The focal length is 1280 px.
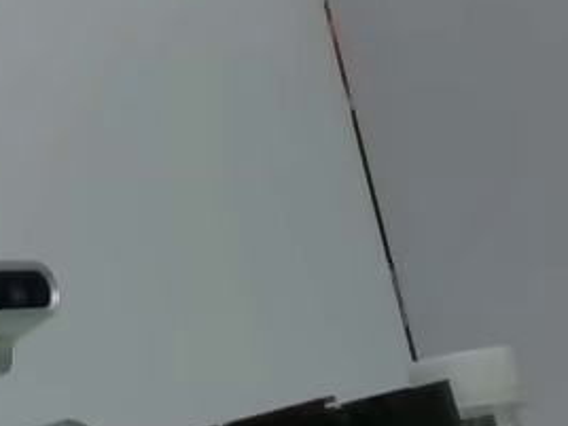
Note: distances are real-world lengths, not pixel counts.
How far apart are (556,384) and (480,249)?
0.11 m

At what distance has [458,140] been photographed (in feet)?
2.95

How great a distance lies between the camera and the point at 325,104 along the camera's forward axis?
999 millimetres

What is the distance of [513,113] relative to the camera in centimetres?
84.3

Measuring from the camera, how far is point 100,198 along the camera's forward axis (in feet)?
3.04

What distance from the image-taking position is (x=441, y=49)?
89.5cm

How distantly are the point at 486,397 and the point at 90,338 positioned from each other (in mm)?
523

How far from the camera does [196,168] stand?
3.133ft

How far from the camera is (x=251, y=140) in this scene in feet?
3.19

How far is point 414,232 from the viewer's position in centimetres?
96.8

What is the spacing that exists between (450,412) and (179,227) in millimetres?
535

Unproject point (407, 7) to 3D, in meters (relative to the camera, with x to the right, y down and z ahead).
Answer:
(0.085, -0.143, 0.920)

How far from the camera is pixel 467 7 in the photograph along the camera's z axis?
863mm

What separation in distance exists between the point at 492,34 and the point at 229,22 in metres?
0.22

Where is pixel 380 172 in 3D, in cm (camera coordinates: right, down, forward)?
(7.3, -3.0, 99.2)

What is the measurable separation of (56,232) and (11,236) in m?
0.03

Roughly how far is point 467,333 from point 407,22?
8.86 inches

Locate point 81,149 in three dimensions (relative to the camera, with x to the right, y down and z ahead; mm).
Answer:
(-146, -47, 924)
